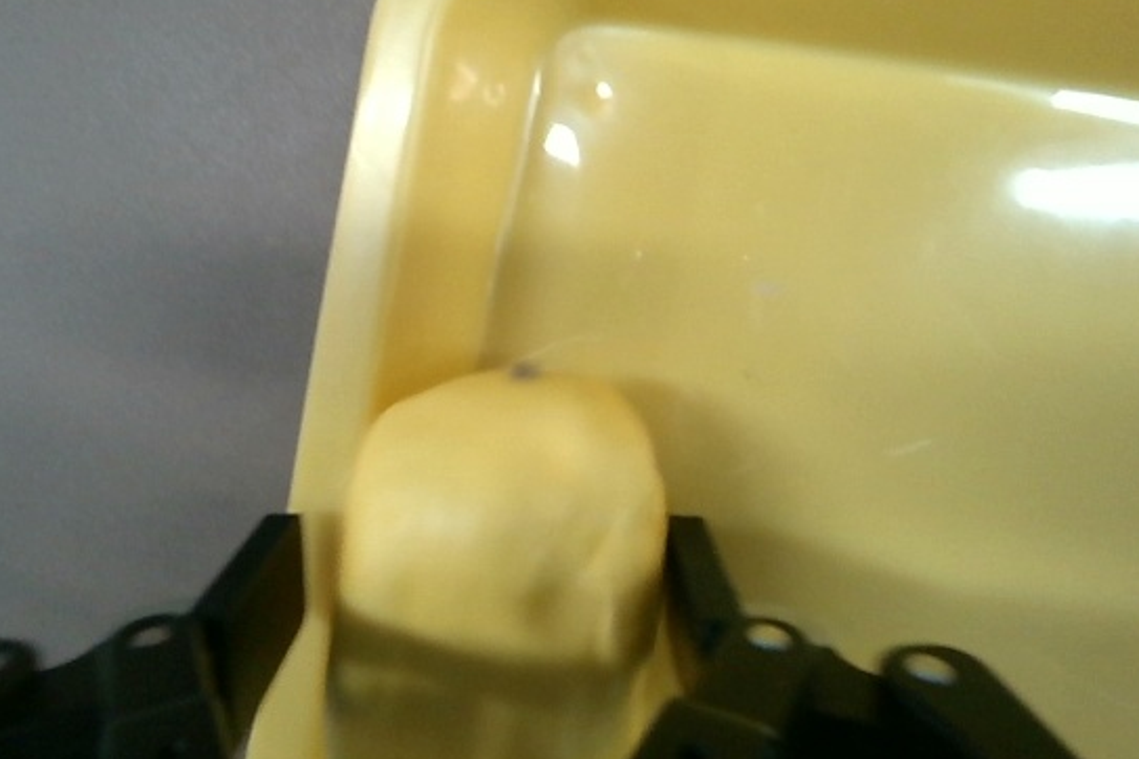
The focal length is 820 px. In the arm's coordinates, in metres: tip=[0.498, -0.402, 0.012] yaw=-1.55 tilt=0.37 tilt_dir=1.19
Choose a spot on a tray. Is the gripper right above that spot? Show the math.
Tray: pixel (802, 143)
Where the gripper would land: (484, 584)
Error right in the image ≈ 0.064 m
Error up in the image ≈ 0.087 m
Image right, in the arm's axes = (cos(yaw), sin(yaw)) = (cos(-1.55), sin(-1.55)) = (0.021, -1.000)
Image up, in the arm's axes = (-sin(yaw), cos(yaw)) = (1.000, 0.021)
Move = error right × image right + error up × image up = 0.064 × (0.021, -1.000) + 0.087 × (1.000, 0.021) = (0.088, -0.062) m
New position = tip + move = (0.498, -0.402) + (0.088, -0.062) = (0.586, -0.464) m
Distance to move = √(0.088² + (-0.062)²) = 0.108 m
Lined up (within 0.02 m)? 0.108 ≥ 0.02, so no
